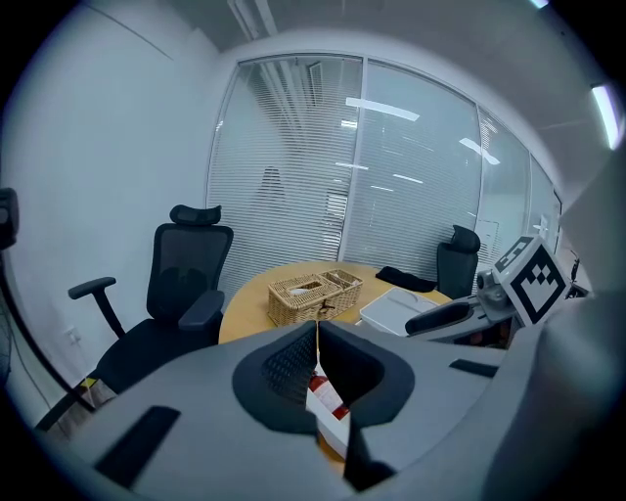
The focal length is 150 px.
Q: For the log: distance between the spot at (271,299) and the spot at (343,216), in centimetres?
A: 72.4
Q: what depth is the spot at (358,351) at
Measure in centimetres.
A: 6.1
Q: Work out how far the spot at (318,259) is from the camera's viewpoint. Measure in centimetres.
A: 99.7
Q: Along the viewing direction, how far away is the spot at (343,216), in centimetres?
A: 92.2
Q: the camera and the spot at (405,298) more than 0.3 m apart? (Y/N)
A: Y
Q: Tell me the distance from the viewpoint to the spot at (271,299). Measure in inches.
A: 14.0
